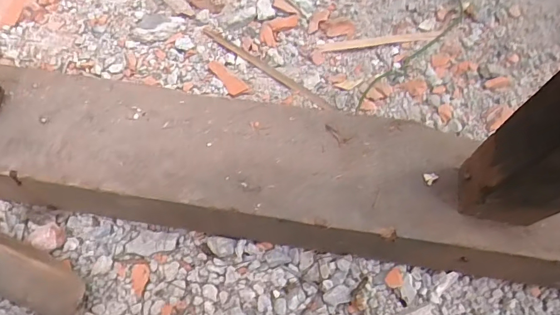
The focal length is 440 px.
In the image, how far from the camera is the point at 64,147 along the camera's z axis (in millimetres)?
425

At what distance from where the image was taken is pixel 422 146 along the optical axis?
1.386 feet

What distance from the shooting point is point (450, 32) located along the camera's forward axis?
24.42 inches

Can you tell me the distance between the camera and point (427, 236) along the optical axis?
38.4cm

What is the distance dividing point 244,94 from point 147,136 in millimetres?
171

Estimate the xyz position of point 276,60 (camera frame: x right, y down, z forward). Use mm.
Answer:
(-4, -129, 584)

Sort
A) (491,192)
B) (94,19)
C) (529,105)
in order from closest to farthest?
(529,105), (491,192), (94,19)

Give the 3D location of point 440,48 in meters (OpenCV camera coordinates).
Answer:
(0.221, -0.151, 0.604)

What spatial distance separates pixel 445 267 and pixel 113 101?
0.38 metres

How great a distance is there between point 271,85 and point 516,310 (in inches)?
14.78

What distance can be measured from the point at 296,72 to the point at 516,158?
0.33 meters

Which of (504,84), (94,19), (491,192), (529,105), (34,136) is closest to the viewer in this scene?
(529,105)

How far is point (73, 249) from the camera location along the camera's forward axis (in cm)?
46.5

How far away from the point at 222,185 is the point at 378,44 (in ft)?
1.10

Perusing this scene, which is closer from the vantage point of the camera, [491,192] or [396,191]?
[491,192]

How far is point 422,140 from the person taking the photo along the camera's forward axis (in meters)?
0.42

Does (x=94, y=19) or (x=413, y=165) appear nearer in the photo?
(x=413, y=165)

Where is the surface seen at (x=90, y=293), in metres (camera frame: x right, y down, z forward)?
(-0.192, 0.138, 0.444)

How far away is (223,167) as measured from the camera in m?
0.41

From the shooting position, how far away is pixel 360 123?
437 millimetres

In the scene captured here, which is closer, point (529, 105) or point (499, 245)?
point (529, 105)

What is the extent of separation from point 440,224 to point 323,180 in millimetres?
111

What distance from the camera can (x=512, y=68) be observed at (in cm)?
57.4
